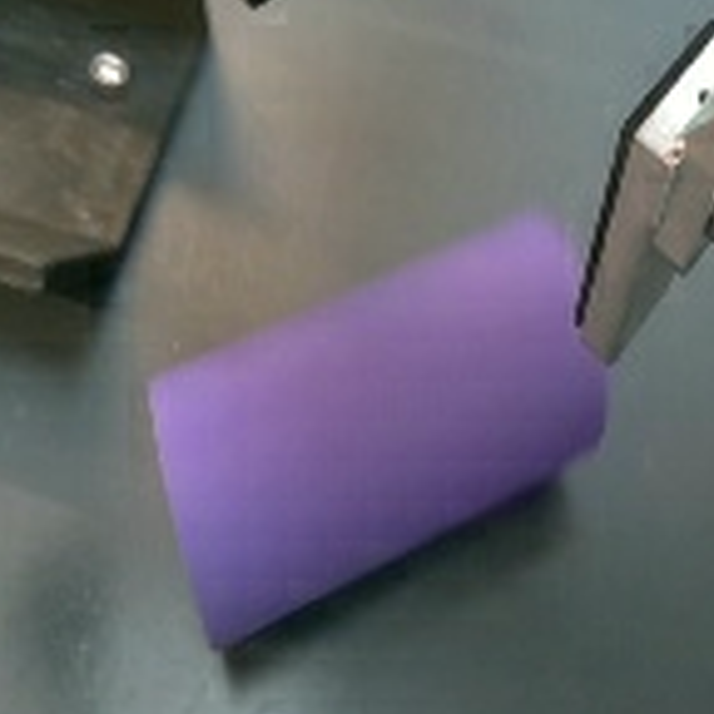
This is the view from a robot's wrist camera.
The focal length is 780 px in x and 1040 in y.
Using depth, how far is pixel (711, 602) from pixel (240, 389)? Roughly is fine.
~13 cm
I'd like the distance from the camera to pixel (329, 369). Roughly is fine.
~17 cm
What's the distance to pixel (240, 389) from the camera position? Roughly is fine.
~17 cm
Give me the direct distance from pixel (329, 369) to pixel (592, 156). Roughly is fine.
~13 cm
Compared with pixel (285, 463), is pixel (711, 602) closer to the camera? (yes/no)
no
Tell me the distance between the camera and pixel (592, 156). Roughly is fine.
~26 cm
Any idea how far pixel (131, 215) is from pixel (285, 463)? Roughly is fine.
~10 cm
